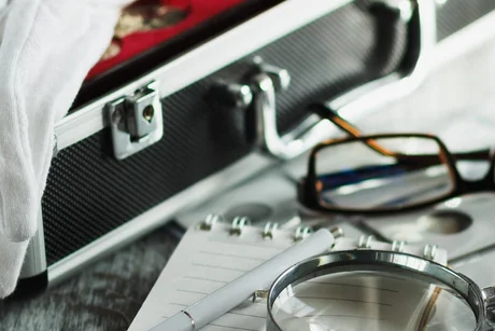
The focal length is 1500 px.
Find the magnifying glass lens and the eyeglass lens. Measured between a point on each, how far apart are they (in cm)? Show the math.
Magnifying glass lens: pixel (375, 316), depth ≈ 50.7 cm
Eyeglass lens: pixel (382, 173), depth ≈ 62.3 cm
Difference in the image plane ≈ 5.2 cm
Depth difference = 62.3 - 50.7 = 11.6 cm
Distance = sqrt(difference in the image plane^2 + depth difference^2) = sqrt(5.2^2 + 11.6^2) = 12.7 cm
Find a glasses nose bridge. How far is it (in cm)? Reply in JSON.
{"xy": [478, 184], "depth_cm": 61.0}
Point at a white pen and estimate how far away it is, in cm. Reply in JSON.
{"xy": [206, 311], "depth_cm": 51.9}
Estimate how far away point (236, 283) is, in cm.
52.9
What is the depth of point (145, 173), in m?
0.580
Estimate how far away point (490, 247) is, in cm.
58.1
